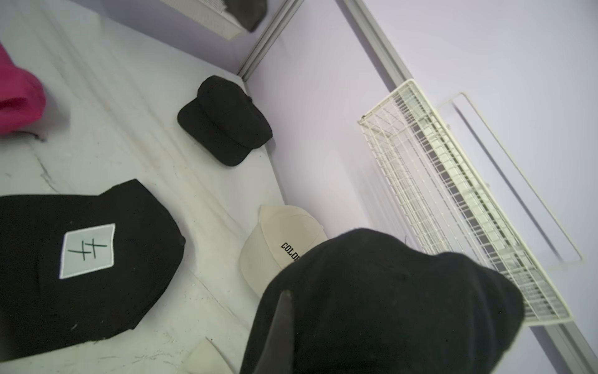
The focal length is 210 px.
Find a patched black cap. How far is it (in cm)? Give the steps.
Location: (92, 252)
Opposite edges: (80, 196), (99, 339)
Size in the image = √((99 − 80)² + (339 − 196)²) = 144 px
Physical size ≈ 17.2 cm
Depth = focal length × physical size / size in the image = 210 × 17.2 / 144 = 25.1 cm
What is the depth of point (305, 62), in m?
0.599
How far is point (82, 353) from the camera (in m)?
0.242
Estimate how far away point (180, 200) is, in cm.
39.6
